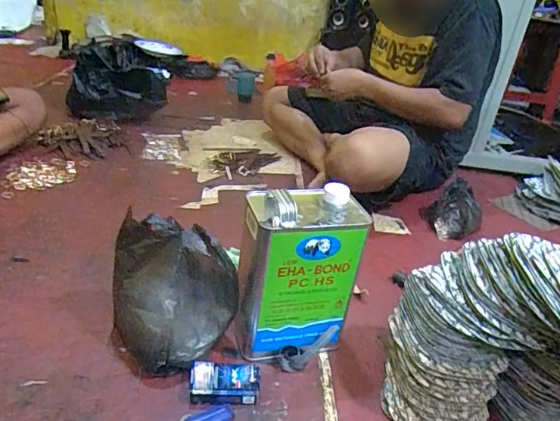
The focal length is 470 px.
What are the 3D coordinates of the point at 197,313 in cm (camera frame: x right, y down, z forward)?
(-12.4, 15.6, 71.7)

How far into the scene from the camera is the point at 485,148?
5.701 ft

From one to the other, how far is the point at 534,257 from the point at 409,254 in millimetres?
570

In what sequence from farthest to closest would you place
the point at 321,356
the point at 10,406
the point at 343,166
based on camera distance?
the point at 343,166 → the point at 321,356 → the point at 10,406

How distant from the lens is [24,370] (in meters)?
0.687

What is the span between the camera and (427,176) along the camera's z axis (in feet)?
4.518

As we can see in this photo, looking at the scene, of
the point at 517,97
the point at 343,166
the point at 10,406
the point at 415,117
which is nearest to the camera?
the point at 10,406

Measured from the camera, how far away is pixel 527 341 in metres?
0.594

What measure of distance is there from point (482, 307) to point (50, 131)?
1.514m

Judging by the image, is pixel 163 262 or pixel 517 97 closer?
pixel 163 262

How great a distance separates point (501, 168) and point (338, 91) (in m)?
0.698

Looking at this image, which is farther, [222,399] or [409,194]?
[409,194]

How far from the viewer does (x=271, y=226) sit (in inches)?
25.29

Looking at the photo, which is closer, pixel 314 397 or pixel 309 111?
pixel 314 397

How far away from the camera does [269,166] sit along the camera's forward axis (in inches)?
57.85

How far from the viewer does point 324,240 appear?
2.201 feet

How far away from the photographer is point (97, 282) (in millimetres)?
897

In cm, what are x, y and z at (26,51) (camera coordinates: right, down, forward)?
(-134.7, -84.1, 251.4)

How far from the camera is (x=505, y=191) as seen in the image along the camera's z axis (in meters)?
1.499

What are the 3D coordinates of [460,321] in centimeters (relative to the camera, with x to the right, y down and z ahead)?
(23.1, 14.2, 60.6)

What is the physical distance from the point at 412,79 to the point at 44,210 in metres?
1.036

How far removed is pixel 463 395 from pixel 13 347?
2.195ft

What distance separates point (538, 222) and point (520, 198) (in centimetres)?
12.7
